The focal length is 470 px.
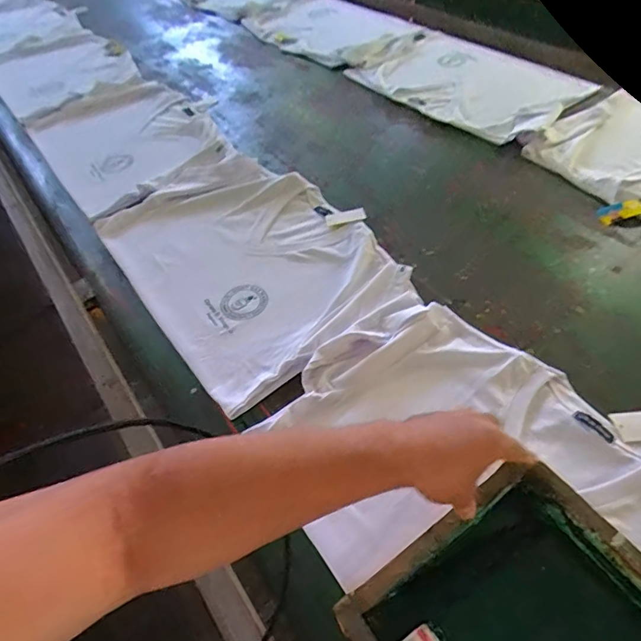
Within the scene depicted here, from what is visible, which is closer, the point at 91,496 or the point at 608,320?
the point at 91,496

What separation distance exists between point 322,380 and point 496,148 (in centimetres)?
62.6

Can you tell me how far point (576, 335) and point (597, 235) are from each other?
220 mm

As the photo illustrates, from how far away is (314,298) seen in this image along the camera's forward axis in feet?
2.353

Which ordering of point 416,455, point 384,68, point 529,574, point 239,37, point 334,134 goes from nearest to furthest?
point 416,455, point 529,574, point 334,134, point 384,68, point 239,37

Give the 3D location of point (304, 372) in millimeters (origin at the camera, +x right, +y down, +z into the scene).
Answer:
(-22, 71, 636)

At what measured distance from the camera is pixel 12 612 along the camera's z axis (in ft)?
0.801

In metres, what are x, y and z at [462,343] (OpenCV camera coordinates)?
(0.196, 0.032, 0.646)

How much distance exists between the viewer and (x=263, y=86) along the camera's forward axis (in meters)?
1.171

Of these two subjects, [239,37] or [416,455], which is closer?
[416,455]

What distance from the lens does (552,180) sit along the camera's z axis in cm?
85.8

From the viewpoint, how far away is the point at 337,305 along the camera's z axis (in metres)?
0.703

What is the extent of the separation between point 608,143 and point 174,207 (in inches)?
33.21

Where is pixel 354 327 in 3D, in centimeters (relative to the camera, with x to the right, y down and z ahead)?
(4.9, 1.0, 66.8)

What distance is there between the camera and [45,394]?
4.529 ft

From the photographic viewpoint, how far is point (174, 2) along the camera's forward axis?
5.252ft

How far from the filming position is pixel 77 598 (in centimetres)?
27.2

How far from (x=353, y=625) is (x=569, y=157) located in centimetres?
85.7

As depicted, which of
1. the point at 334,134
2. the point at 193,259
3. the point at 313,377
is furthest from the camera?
the point at 334,134

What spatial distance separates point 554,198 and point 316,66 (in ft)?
2.405

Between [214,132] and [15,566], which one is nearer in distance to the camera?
[15,566]

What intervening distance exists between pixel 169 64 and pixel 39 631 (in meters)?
1.419

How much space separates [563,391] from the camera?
58.9 centimetres
